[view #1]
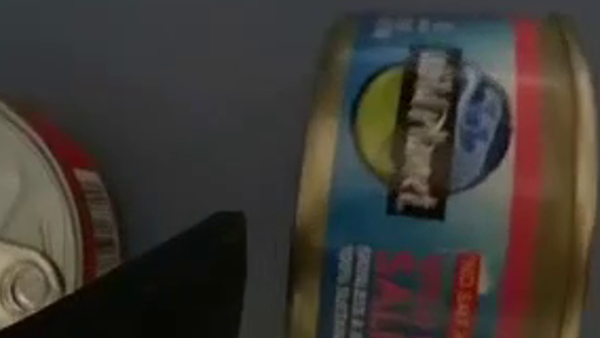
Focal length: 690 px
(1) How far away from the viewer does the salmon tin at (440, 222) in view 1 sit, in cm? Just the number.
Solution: 10.0
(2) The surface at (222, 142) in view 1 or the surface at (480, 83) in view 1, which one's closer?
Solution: surface at (480, 83) in view 1
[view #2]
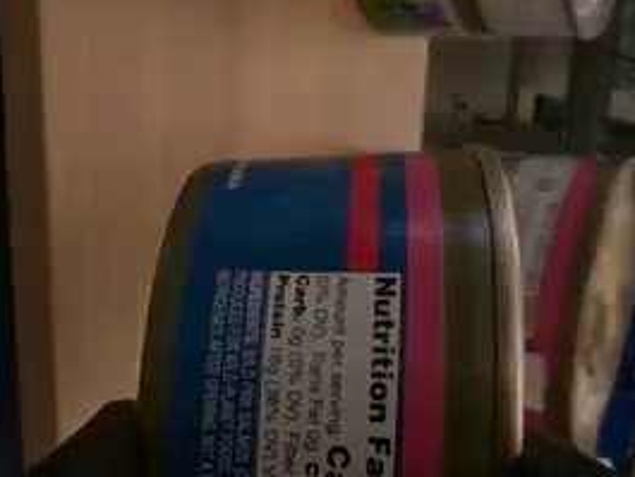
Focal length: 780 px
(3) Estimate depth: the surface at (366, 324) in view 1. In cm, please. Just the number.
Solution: 10.6
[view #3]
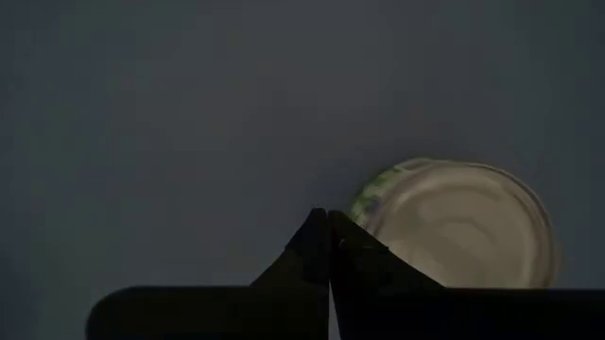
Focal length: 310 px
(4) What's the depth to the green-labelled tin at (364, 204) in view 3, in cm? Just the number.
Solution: 13.3
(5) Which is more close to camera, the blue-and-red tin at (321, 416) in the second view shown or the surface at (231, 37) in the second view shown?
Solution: blue-and-red tin at (321, 416) in the second view shown
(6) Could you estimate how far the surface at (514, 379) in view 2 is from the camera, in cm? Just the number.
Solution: 9.0
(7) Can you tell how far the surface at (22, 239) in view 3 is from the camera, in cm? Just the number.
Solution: 13.0
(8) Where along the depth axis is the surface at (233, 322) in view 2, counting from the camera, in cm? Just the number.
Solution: 9.3
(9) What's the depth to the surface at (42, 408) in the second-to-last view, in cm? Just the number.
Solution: 15.9
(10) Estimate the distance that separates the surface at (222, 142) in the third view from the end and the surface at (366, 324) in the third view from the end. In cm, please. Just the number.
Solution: 9.1
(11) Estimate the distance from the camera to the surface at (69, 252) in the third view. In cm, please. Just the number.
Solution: 13.3
